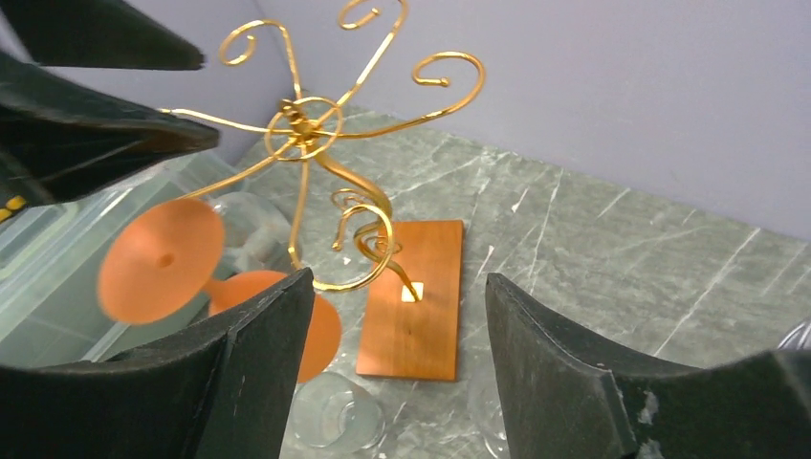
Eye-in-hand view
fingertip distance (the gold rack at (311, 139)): 0.17 metres
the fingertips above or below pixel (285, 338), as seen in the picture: above
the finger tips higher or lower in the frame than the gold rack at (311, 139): lower
